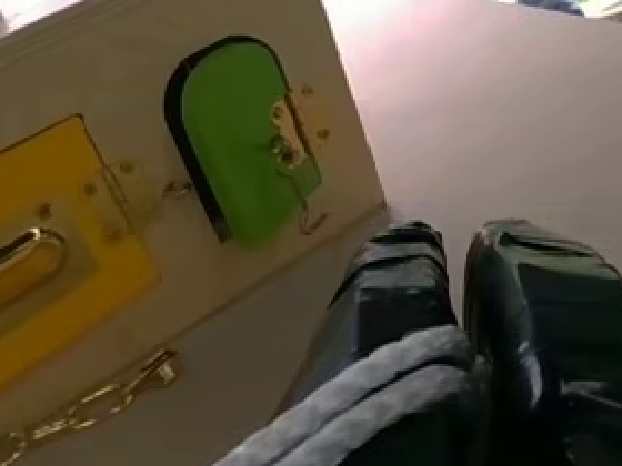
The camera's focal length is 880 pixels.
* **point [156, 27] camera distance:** 32.1 centimetres
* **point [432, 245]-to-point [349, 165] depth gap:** 29.5 centimetres
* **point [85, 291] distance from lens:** 33.9 centimetres
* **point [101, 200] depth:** 33.2 centimetres
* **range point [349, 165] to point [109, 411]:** 14.0 centimetres
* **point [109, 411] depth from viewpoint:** 34.0 centimetres
